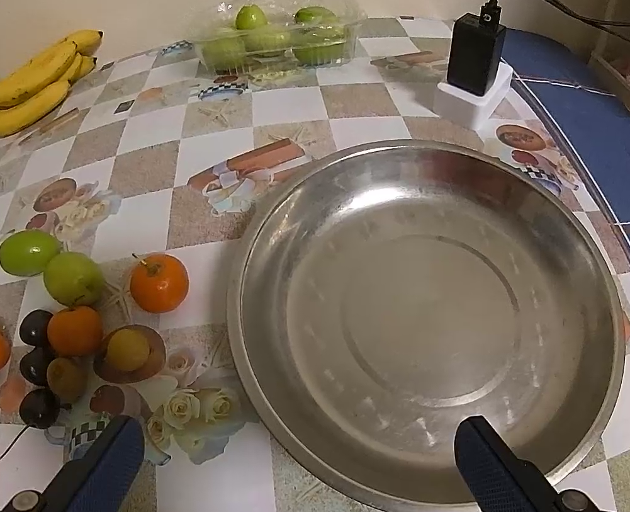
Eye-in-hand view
What's the z-distance of pixel [316, 203] from the camera?
About 10.0 inches

Judging from the image, how far is pixel [281, 206] from pixel [434, 291]?
About 4.2 inches

When you look at this photo, can you tell me which of the two, pixel [459, 51] or pixel [530, 214], is positioned farther away from the camera that took it?
Pixel [459, 51]

